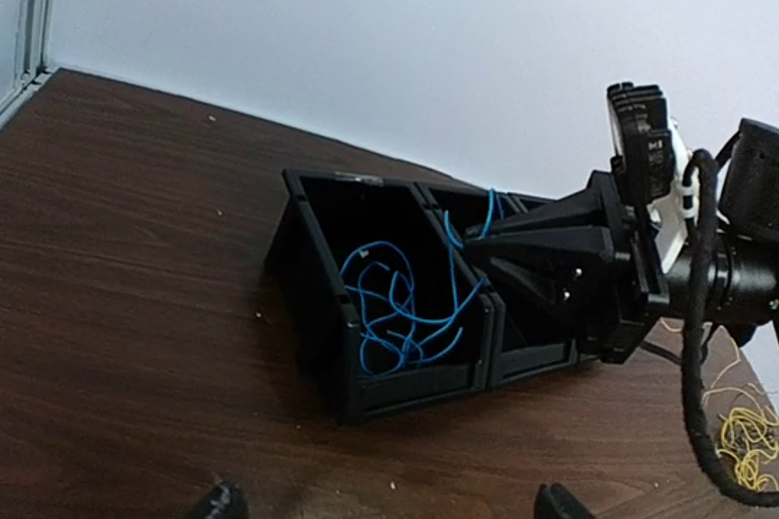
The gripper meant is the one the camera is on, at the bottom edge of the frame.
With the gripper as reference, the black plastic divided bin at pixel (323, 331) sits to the left.
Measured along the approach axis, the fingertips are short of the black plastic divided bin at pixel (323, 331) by 7 inches.
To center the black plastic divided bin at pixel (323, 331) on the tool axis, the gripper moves 2 inches to the left and 3 inches down.
